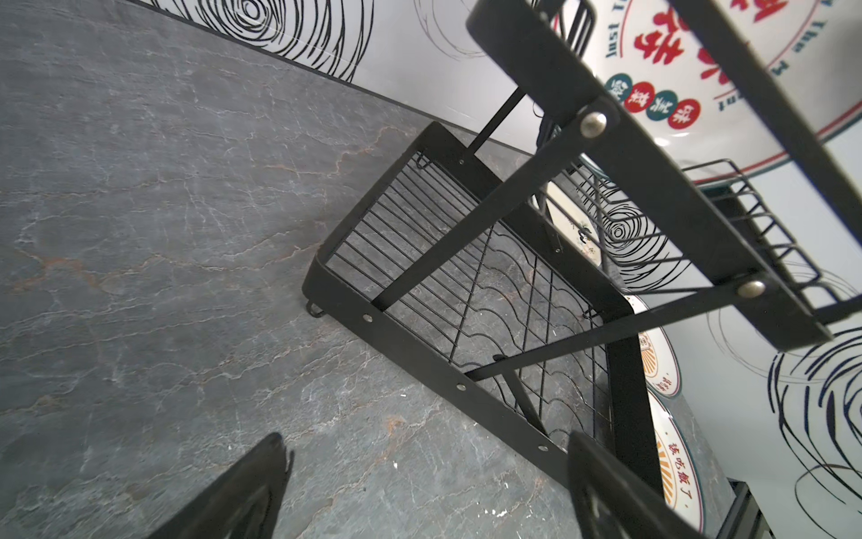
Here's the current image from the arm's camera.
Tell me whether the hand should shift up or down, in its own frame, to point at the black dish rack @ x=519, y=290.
Down
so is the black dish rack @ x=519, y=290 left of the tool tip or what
No
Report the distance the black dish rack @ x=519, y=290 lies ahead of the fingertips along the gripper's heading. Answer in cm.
Approx. 30.0 centimeters
